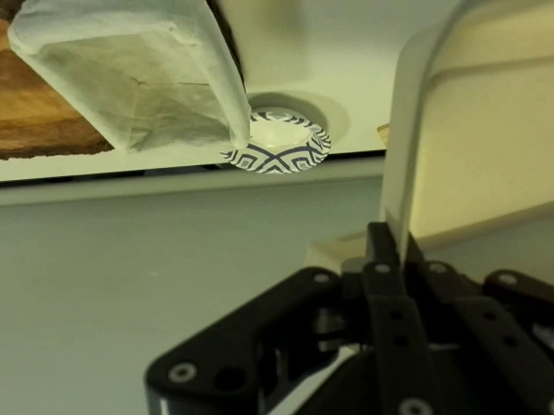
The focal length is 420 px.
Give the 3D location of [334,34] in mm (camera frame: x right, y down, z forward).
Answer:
(58, -173, 419)

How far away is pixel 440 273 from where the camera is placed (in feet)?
0.40

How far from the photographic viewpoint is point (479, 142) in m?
0.18

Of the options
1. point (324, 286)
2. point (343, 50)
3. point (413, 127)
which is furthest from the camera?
point (343, 50)

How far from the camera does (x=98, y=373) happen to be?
2.177ft

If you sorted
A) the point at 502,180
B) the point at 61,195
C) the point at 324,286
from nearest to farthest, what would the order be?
the point at 324,286 < the point at 502,180 < the point at 61,195

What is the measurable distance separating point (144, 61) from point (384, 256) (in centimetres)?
38.1

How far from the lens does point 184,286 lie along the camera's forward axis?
699 mm

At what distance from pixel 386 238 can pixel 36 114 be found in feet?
2.00

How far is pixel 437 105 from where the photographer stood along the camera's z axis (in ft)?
0.53

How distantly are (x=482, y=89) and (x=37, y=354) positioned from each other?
750 millimetres

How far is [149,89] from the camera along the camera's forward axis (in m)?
0.47

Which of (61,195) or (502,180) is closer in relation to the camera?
(502,180)

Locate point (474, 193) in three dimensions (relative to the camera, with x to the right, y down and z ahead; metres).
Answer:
(0.093, -0.007, 0.194)

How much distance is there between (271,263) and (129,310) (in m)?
0.24

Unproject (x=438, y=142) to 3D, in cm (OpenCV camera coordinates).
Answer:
(6.7, -2.7, 17.2)

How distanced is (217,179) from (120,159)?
0.16m

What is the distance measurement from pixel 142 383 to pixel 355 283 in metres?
0.07

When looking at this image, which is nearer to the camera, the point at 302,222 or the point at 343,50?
the point at 343,50

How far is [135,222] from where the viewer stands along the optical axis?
0.76 meters

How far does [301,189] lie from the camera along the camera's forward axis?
0.73 metres

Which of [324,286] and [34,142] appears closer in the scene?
[324,286]

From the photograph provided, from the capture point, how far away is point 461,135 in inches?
6.80
